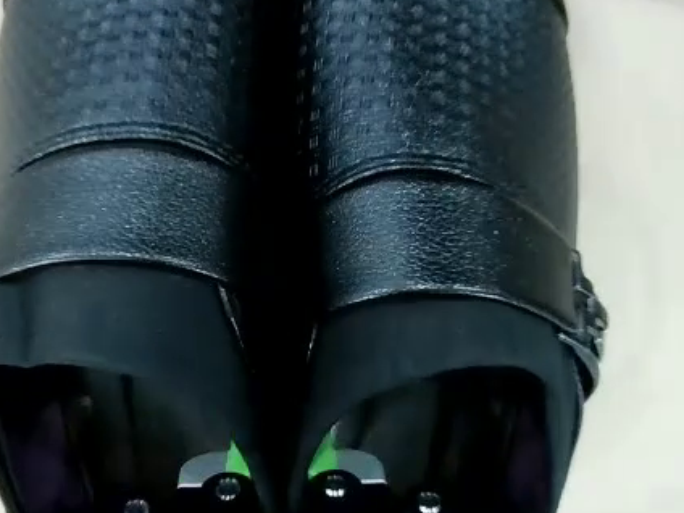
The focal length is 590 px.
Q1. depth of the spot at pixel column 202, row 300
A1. 10.2 cm

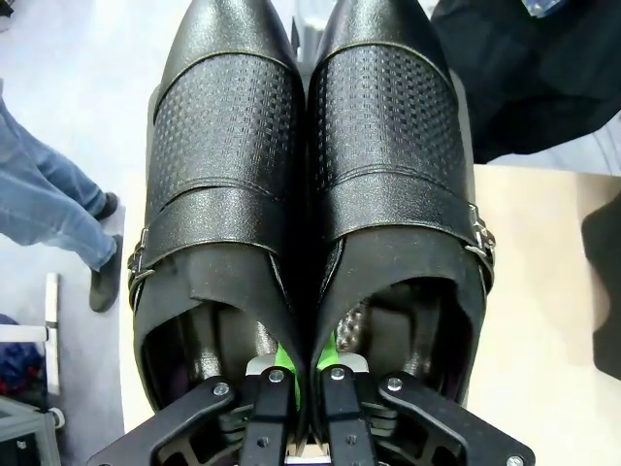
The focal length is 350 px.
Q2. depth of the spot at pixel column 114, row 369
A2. 111.2 cm

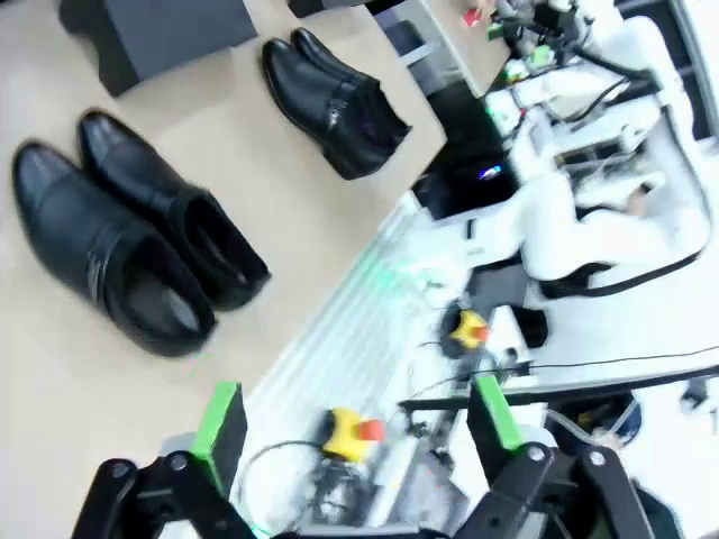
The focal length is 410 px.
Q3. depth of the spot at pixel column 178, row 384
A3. 39.9 cm

